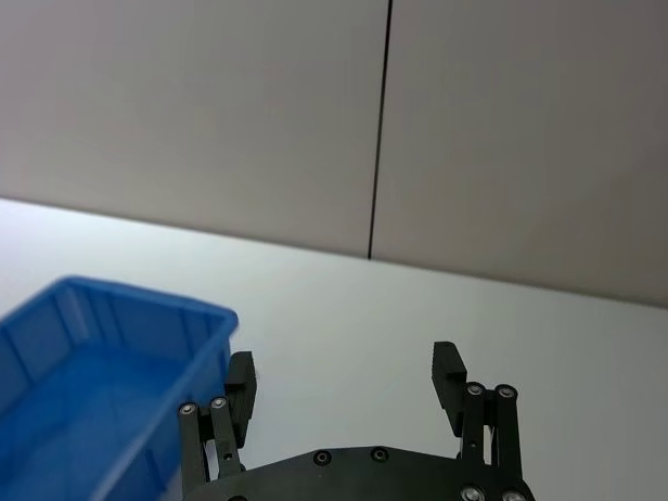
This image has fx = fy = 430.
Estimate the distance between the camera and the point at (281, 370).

The point at (281, 370) sits about 39.4 cm away.

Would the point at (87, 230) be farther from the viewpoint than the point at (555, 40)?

yes

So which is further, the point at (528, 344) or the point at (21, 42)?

My answer is the point at (21, 42).

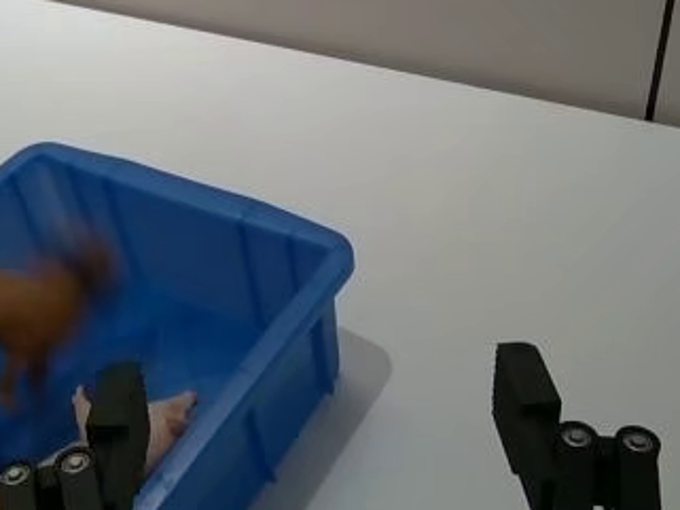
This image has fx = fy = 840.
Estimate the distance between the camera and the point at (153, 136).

The point at (153, 136) sits about 51.7 cm away.

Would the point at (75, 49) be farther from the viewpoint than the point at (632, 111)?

yes

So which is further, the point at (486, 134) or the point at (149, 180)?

My answer is the point at (486, 134).

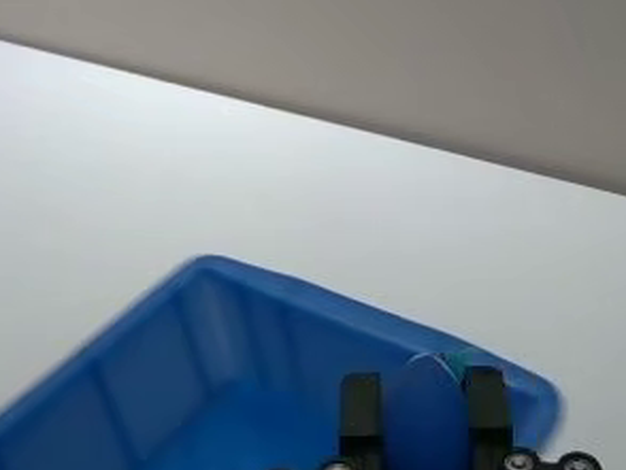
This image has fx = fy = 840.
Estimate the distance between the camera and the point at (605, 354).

The point at (605, 354) sits about 39.9 cm away.

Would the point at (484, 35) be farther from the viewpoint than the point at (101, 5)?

no

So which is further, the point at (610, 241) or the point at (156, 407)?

My answer is the point at (610, 241).

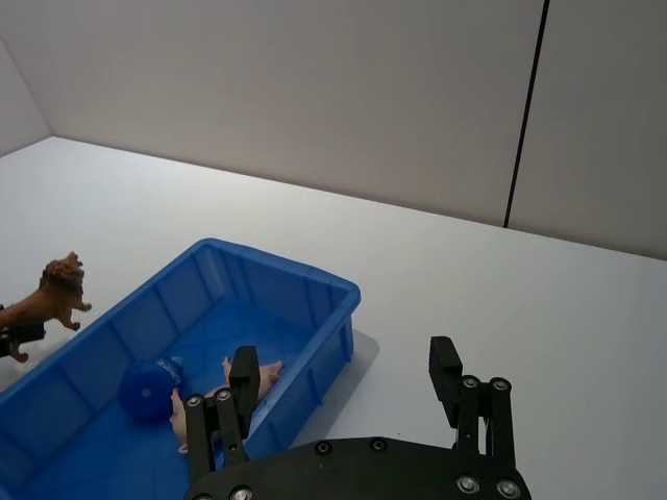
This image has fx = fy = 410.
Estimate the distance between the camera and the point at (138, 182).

The point at (138, 182) sits about 68.3 cm away.

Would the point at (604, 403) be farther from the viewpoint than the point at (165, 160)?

no

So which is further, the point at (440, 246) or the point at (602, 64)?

My answer is the point at (440, 246).

